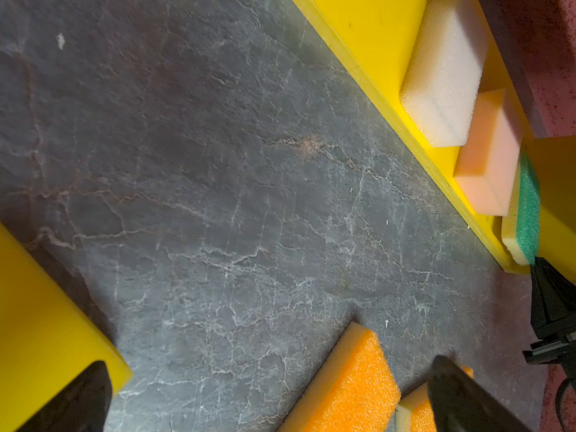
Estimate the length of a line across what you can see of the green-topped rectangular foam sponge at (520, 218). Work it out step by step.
Actual size ≈ 12.6 cm
Opposite edges: (518, 263), (525, 154)
Size in pixels = sqrt((525 - 518)^2 + (263 - 154)^2) = 109 px
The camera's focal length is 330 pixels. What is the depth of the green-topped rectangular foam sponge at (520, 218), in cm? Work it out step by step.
Depth = focal length * actual size / size in pixels = 330 * 12.6 / 109 = 38.1 cm
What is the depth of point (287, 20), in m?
0.21
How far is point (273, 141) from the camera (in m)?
0.20
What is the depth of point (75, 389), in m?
0.08
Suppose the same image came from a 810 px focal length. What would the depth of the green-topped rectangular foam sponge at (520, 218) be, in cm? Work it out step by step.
Depth = focal length * actual size / size in pixels = 810 * 12.6 / 109 = 93.6 cm
